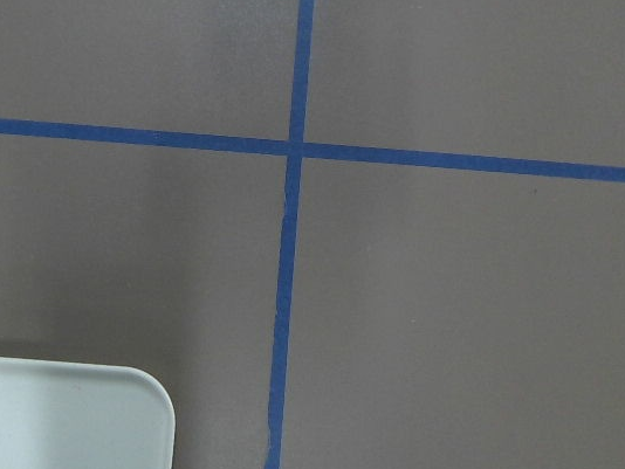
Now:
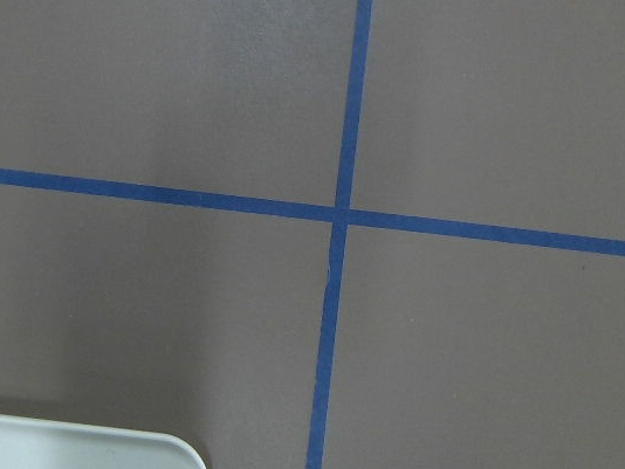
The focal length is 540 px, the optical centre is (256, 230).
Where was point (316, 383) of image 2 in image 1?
[277, 313]
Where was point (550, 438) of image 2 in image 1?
[508, 358]
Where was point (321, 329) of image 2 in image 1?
[280, 260]
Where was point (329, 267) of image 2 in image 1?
[285, 200]
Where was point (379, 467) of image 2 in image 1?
[342, 392]
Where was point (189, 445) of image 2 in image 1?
[153, 377]
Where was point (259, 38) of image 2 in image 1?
out of view
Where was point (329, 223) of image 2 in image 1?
[284, 157]
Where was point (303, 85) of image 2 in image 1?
[254, 23]
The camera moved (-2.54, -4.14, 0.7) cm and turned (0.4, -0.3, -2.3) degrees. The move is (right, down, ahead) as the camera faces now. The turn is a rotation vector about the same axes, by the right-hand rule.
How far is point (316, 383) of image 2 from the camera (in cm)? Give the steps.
Match in image 1: (277, 313)
Lens distortion: small
Without the rotation = (277, 313) rotated by (-0.4, 0.3, 2.3) degrees = (276, 318)
Parallax in y = 318 - 383 = -65 px
Pixels from centre = 318 - 230 = 88 px
Depth = (focal length * move down - pixels from centre * move ahead) / parallax = (540 * (-4.14) - 88 * 0.7) / (-65) = (-2235.6 - 61.6) / (-65) = -2297.2 / (-65) = 35.3 cm
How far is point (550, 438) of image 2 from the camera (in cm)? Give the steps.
Match in image 1: (508, 358)
Lens distortion: small
Without the rotation = (508, 358) rotated by (-0.4, 0.3, 2.3) degrees = (506, 372)
Parallax in y = 372 - 438 = -66 px
Pixels from centre = 372 - 230 = 142 px
Depth = (focal length * move down - pixels from centre * move ahead) / parallax = (540 * (-4.14) - 142 * 0.7) / (-66) = (-2235.6 - 99.4) / (-66) = -2335 / (-66) = 35.4 cm
